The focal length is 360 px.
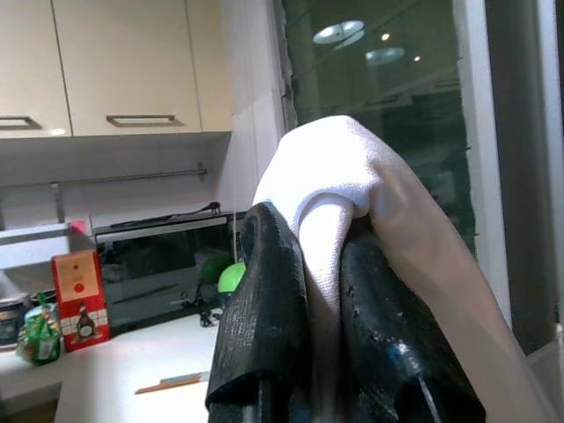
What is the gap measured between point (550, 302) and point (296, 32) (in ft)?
2.846

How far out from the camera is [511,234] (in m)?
0.529

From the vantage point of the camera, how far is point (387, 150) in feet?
0.320

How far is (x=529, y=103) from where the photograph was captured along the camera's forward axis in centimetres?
55.8

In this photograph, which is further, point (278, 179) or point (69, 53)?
point (69, 53)

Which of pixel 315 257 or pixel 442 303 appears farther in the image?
pixel 442 303

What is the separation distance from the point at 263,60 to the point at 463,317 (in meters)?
1.084

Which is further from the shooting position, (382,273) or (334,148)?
(334,148)

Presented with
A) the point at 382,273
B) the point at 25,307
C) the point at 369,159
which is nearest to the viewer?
the point at 382,273

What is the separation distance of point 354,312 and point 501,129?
567 mm

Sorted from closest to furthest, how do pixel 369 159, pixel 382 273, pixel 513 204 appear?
1. pixel 382 273
2. pixel 369 159
3. pixel 513 204

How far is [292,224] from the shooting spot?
0.080 metres

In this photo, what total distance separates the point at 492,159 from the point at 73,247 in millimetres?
1154

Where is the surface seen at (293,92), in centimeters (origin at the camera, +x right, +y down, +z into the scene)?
(3.5, -32.6, 104.9)

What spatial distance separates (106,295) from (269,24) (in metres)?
0.923

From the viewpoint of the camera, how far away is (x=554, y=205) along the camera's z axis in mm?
574

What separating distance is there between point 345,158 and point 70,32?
4.433ft

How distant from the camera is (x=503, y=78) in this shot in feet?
1.717

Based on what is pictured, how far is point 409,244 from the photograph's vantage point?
0.093 meters

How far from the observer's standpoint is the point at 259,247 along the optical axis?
0.236 ft

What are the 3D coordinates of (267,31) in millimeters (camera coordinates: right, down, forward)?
(-39, -504, 1042)

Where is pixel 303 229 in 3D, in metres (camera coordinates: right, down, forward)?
(0.005, 0.005, 0.077)

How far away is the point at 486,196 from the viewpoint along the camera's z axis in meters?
0.538
